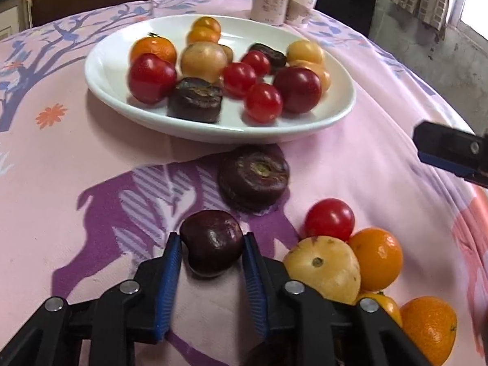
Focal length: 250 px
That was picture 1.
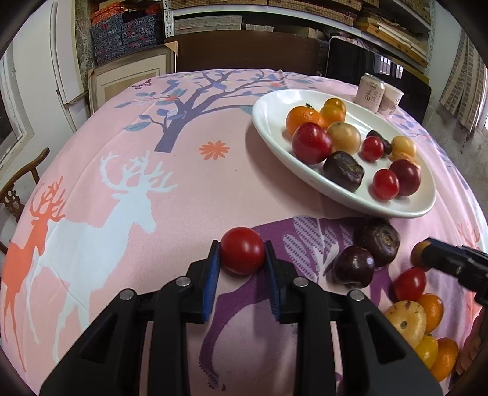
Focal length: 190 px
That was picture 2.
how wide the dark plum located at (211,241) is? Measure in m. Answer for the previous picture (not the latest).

Looks like 0.027 meters.

